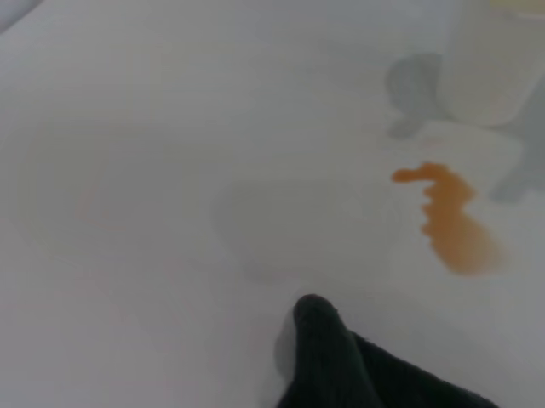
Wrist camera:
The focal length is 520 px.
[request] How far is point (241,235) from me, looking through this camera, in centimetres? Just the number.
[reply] 26.5
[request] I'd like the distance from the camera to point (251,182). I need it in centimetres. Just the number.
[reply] 28.8
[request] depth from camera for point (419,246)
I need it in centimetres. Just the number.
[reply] 26.3
